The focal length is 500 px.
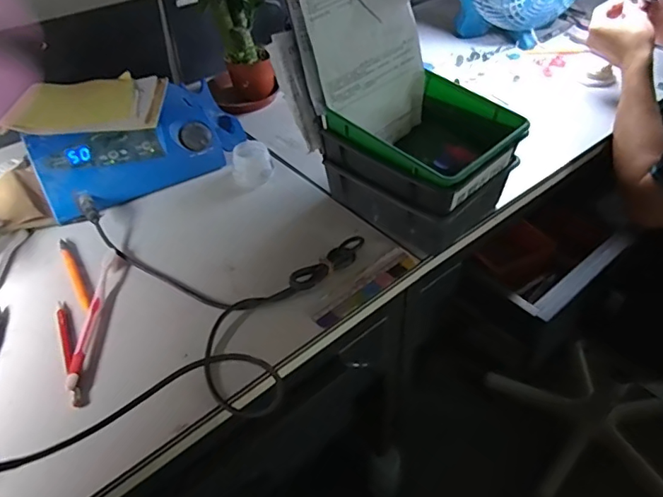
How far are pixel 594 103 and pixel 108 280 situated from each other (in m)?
0.76

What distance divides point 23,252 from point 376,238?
401 millimetres

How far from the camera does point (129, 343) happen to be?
473 mm

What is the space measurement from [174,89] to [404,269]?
0.41 metres

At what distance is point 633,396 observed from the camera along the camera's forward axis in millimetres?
1267

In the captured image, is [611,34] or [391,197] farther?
[611,34]

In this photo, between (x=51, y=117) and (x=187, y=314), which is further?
(x=51, y=117)

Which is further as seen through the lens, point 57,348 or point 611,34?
point 611,34

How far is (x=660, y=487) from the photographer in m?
1.15

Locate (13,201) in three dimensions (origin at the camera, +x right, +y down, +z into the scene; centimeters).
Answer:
(-39.7, -5.9, 62.2)

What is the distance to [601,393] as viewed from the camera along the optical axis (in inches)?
45.50

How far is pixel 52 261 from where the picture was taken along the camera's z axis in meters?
0.55

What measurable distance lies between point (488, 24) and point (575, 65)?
0.19m

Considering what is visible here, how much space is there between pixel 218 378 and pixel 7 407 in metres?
0.18

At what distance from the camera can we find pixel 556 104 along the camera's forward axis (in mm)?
803

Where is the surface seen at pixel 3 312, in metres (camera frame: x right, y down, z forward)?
(-0.330, 0.064, 0.506)

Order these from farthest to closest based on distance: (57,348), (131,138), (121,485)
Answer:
1. (131,138)
2. (57,348)
3. (121,485)

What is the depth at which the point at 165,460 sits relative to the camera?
1.370 ft

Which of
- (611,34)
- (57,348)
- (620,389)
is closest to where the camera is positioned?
(57,348)

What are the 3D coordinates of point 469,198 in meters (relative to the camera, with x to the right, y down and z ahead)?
(0.145, -0.053, 0.520)

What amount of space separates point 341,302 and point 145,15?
56.8cm

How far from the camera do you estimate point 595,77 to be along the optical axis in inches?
32.58

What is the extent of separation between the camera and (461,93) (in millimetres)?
581
